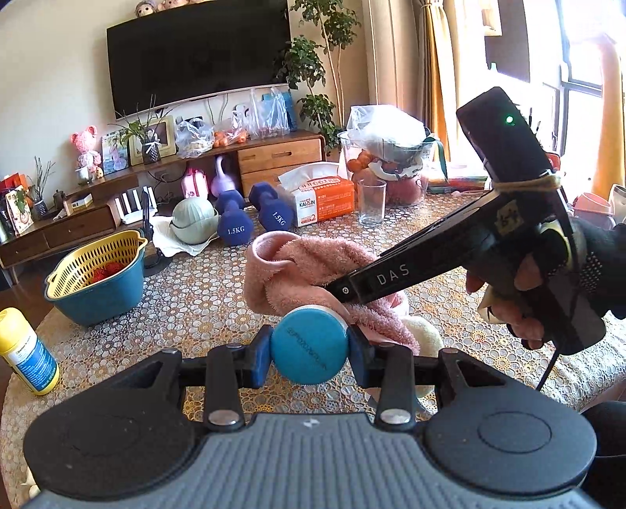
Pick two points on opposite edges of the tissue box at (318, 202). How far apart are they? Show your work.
Real span ≈ 8.2 cm
Edges: (314, 178), (322, 220)
Apparent span = √((322 − 314)² + (220 − 178)²) = 43 px
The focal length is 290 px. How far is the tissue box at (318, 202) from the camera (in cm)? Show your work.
Distance = focal length × real span ÷ apparent span = 290 × 8.2 ÷ 43 = 55.3 cm
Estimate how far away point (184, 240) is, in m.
0.508
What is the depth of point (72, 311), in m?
0.296
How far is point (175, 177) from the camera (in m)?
1.802
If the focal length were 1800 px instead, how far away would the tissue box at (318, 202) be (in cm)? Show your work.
Distance = focal length × real span ÷ apparent span = 1800 × 8.2 ÷ 43 = 343.3 cm
